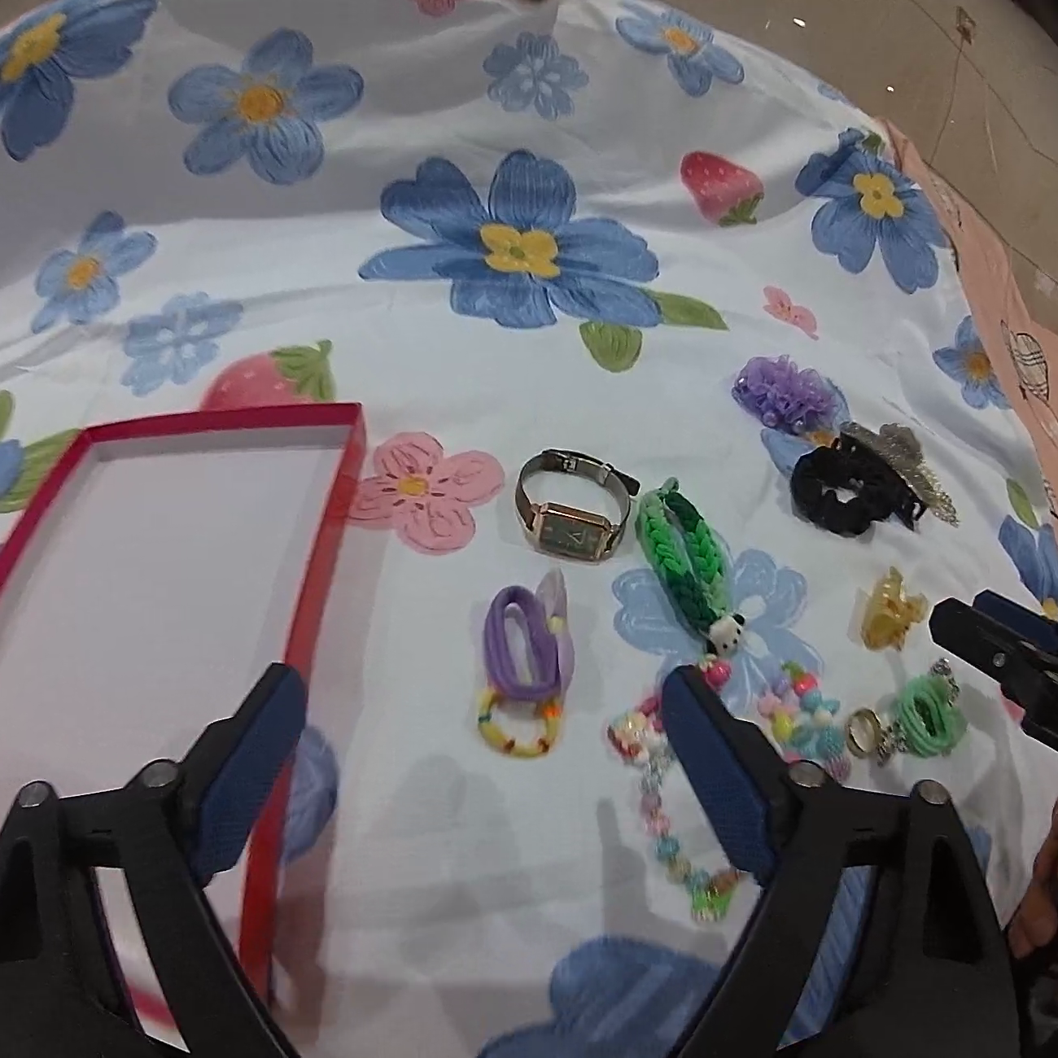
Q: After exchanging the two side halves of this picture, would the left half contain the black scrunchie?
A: yes
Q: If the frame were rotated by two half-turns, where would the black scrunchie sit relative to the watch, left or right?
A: right
